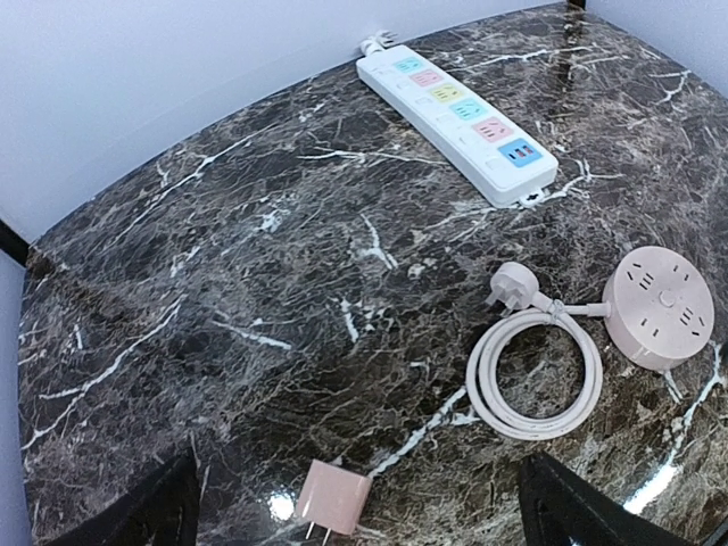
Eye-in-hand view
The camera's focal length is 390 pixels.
Input: Which sideways nudge to the white plug near <509, 281> is the risky one with the small pink adapter near <332, 501> nearby, left or right from the camera's view?
Output: Left
Input: Which word wrongly describes where the white plug near <509, 281> is relative to the small pink adapter near <332, 501>, left or right?
Output: Left
Input: Ranked by vertical place in the image, with rank 1 nearest the top edge, which of the small pink adapter near <332, 501> or the round pink socket near <660, 307> has the lower-numbered rank?
Output: The round pink socket
